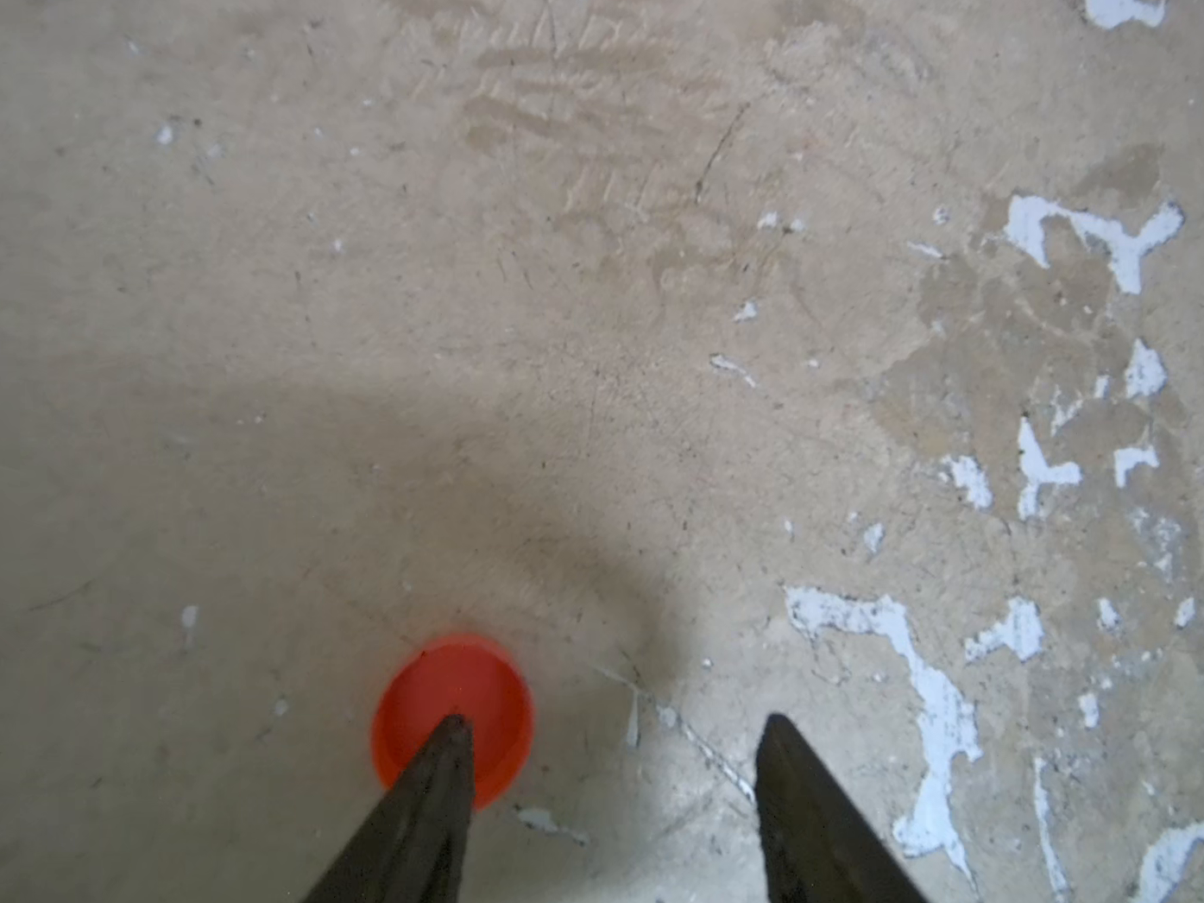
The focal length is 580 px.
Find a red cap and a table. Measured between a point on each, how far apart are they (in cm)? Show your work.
Red cap: at (453, 681), depth ≈ 10.0 cm
Table: at (248, 227), depth ≈ 10.1 cm
Offset across the image ≈ 8.2 cm
Depth offset = 10.1 - 10.0 = 0.1 cm
Straight-line distance = √(offset across the image² + depth offset²) = √(8.2² + 0.1²) = 8.2 cm
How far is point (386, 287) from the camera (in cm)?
10.6
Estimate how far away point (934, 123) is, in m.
0.14
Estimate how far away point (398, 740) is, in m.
0.10
